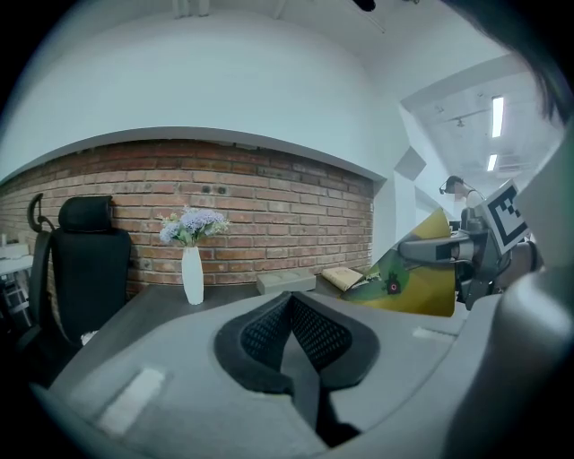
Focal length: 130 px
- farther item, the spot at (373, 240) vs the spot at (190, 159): The spot at (373, 240)
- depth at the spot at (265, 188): 651mm
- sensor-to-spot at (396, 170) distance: 820mm
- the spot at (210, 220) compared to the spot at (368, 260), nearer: The spot at (210, 220)
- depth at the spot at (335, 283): 614mm
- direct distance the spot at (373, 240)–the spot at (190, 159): 1292mm
